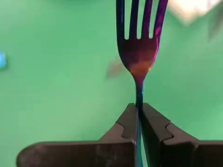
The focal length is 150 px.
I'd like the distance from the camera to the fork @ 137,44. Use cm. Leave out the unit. 9.0
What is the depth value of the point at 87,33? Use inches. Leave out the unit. 10.2
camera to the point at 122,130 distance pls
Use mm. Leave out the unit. 65
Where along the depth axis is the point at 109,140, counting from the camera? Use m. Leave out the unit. 0.057
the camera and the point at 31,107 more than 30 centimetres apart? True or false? false
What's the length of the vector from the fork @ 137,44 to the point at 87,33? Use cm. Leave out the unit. 18.9
